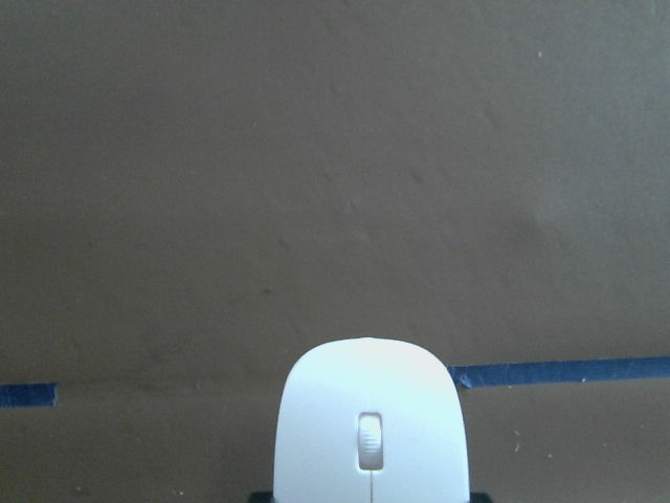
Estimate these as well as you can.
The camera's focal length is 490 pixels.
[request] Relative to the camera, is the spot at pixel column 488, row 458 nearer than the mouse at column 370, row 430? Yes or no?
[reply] No
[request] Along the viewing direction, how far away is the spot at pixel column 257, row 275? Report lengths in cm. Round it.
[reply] 22 cm or so.
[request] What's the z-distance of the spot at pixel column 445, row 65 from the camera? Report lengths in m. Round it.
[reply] Roughly 0.22 m from the viewpoint.
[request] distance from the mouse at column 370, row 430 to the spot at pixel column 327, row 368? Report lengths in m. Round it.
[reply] Somewhere around 0.02 m.
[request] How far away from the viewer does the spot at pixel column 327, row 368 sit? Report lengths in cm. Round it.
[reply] 14 cm or so.
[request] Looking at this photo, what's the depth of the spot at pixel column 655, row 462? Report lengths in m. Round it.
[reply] Maybe 0.23 m.
